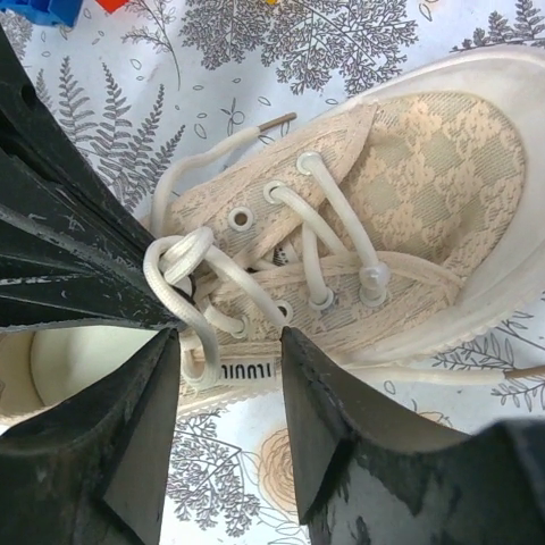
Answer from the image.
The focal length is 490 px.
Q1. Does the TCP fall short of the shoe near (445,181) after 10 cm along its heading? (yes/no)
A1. no

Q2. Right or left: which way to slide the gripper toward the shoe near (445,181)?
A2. Right for the shoe near (445,181).

